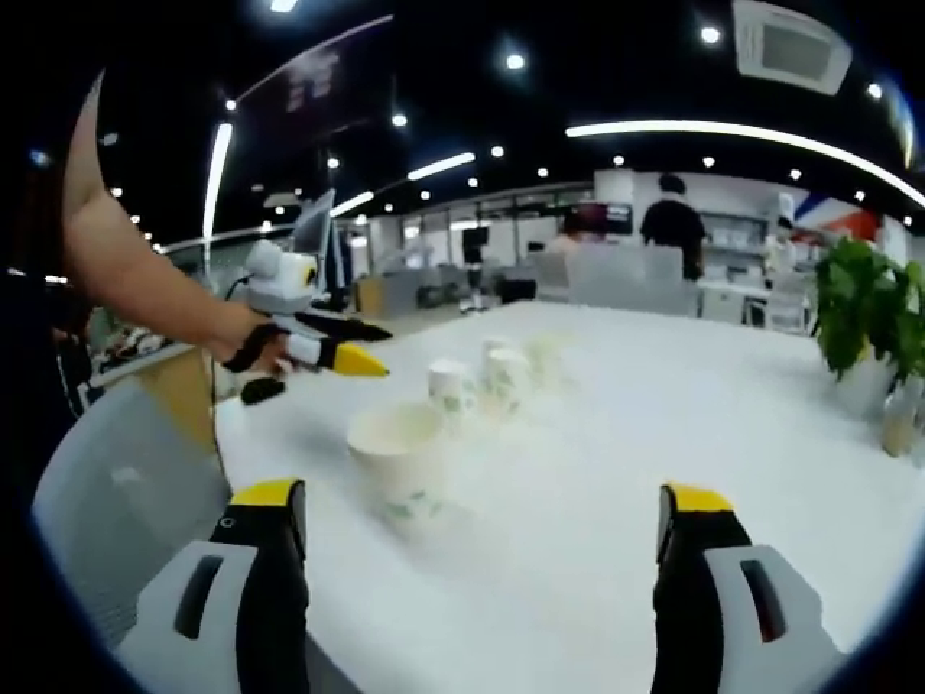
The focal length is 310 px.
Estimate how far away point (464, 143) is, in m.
3.708
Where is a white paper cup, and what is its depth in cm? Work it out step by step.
Pixel: (509, 376)
Edge pixels: (484, 382), (531, 382)
Size in the image = 531 - 484 = 47 px
Real size ≈ 5.6 cm
Depth = focal length · real size / size in the image = 310 · 5.6 / 47 = 36.9 cm
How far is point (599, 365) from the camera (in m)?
0.545
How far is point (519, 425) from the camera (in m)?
0.366
